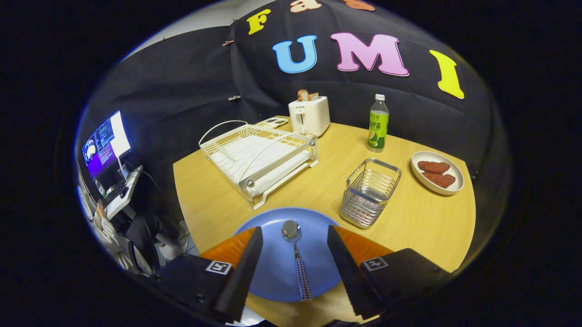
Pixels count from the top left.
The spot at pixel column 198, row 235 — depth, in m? Roughly 0.258 m from the viewpoint.
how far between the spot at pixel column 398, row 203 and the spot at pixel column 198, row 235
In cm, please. approx 45.0 cm
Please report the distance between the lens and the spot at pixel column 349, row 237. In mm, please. It's roughly 110 mm from the lens.
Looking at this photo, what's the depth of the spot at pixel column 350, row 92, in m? Close to 0.589 m.
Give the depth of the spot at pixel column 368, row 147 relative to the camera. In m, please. Its depth is about 0.443 m.
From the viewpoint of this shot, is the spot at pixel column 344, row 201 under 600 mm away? Yes
